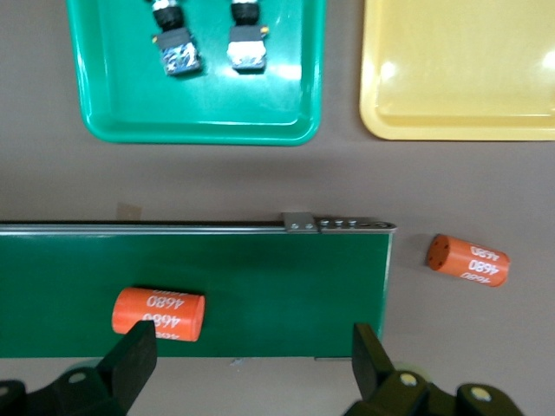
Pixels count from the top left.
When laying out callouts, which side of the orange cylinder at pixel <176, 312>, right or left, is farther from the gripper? left
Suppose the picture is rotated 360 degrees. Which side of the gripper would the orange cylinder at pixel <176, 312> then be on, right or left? left
